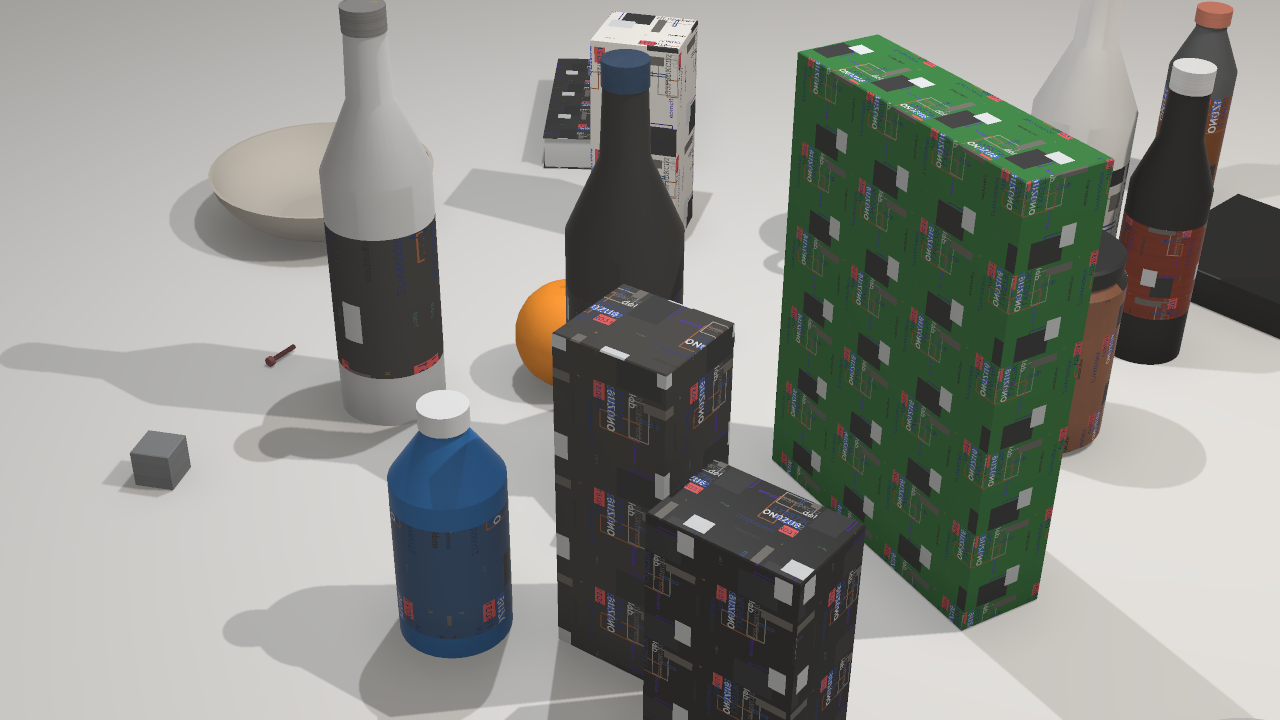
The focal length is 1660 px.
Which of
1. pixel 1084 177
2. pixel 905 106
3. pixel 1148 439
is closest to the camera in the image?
pixel 1084 177

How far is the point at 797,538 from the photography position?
822 mm

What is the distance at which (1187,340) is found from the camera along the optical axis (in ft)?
4.271

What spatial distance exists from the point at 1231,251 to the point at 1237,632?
45.2cm

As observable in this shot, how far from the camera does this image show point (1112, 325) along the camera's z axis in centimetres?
112.0

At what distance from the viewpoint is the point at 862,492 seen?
106.7 cm

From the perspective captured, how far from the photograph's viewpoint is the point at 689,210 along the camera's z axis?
1.456m

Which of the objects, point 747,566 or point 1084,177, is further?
point 1084,177

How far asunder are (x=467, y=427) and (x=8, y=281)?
612 mm

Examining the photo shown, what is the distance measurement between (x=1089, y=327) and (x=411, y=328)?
46.1 cm

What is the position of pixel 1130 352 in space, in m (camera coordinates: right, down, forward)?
(0.375, -0.006, 1.270)

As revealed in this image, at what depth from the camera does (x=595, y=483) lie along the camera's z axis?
91.8cm

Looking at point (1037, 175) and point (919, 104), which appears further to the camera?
point (919, 104)

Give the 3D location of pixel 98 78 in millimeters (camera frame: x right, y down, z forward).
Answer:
(-563, -293, 1727)

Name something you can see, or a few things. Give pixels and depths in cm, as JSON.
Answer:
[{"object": "block", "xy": [160, 460], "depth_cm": 111.1}, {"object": "box", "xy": [933, 317], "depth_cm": 95.0}]

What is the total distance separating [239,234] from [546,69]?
45.2 centimetres

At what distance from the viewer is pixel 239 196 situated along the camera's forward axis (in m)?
1.456

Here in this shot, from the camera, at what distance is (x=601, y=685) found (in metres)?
0.967
